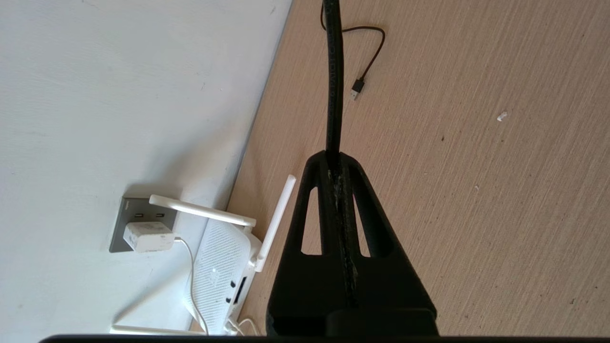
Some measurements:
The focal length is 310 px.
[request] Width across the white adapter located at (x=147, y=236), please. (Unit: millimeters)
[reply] 45 mm
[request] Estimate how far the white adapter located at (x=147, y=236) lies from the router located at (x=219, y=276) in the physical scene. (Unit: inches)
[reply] 5 in
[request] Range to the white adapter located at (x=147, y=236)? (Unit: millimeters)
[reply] 433 mm
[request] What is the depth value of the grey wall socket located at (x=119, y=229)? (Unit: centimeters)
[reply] 44 cm
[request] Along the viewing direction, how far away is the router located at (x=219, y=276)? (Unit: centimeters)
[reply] 51 cm
